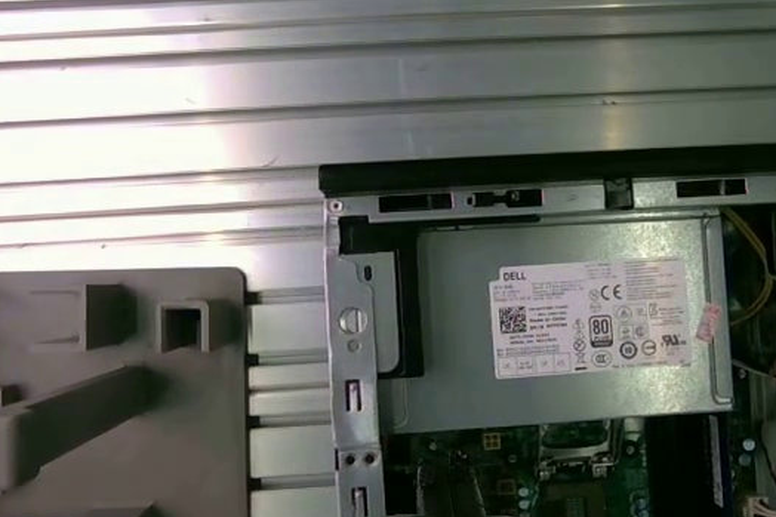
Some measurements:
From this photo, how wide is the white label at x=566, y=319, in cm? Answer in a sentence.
From the image, the width of the white label at x=566, y=319 is estimated at 4.2 cm.
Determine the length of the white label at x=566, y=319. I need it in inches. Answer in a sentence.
Along its longest axis, the white label at x=566, y=319 measures 3.0 in.
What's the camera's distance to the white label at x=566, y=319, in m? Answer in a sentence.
Looking through the camera, the white label at x=566, y=319 is about 0.226 m away.
